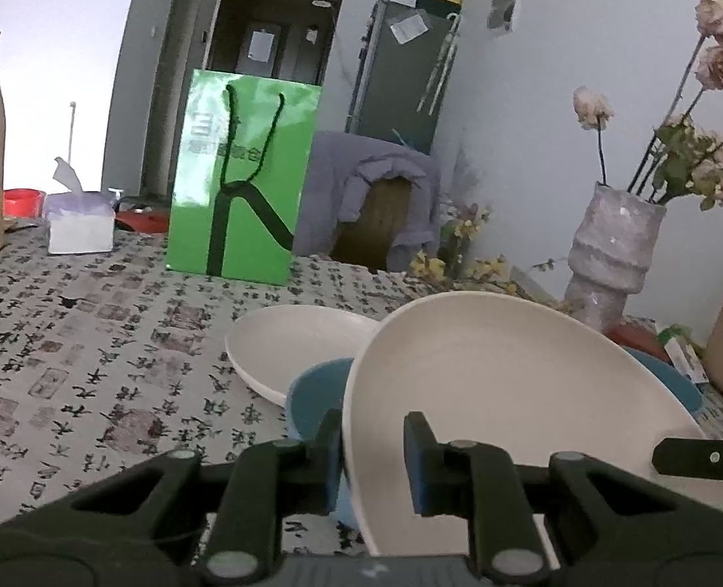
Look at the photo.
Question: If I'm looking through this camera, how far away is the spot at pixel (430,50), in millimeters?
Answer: 3012 mm

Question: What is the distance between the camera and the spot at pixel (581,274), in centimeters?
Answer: 73.3 cm

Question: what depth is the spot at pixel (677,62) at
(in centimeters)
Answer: 101.0 cm

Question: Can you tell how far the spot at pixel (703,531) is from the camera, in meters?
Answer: 0.054 m

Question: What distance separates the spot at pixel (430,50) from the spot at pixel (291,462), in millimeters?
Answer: 3406 mm

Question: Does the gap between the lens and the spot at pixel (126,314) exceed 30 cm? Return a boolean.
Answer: true

